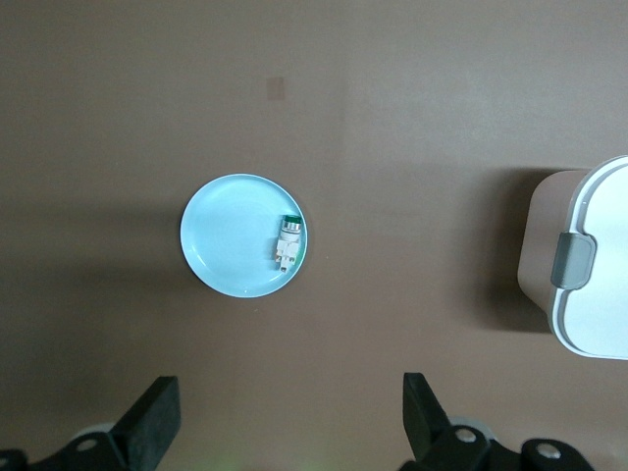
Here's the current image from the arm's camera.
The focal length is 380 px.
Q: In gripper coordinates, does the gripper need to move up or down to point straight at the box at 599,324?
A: Move the gripper down.
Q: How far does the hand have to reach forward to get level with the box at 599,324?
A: Something like 27.3 cm.
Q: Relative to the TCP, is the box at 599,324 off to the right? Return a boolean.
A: true
